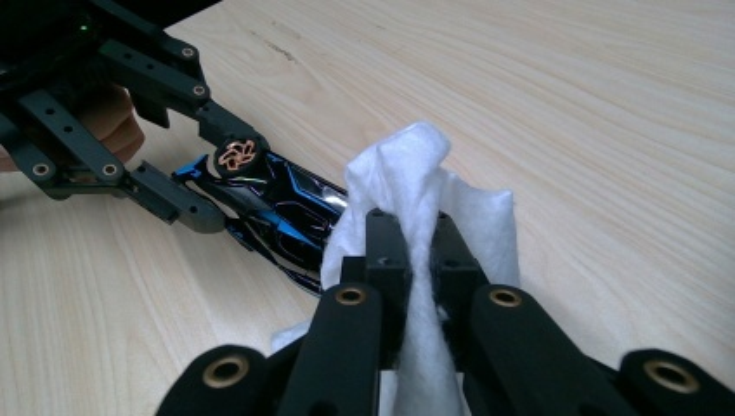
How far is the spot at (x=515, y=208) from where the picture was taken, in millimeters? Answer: 196 millimeters
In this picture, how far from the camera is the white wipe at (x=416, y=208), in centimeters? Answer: 9 centimeters
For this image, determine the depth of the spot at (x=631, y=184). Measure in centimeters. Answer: 19 centimeters
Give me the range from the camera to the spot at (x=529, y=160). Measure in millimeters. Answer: 214 millimeters
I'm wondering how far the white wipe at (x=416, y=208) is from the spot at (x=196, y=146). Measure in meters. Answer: 0.24 meters
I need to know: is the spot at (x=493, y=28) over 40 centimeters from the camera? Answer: No
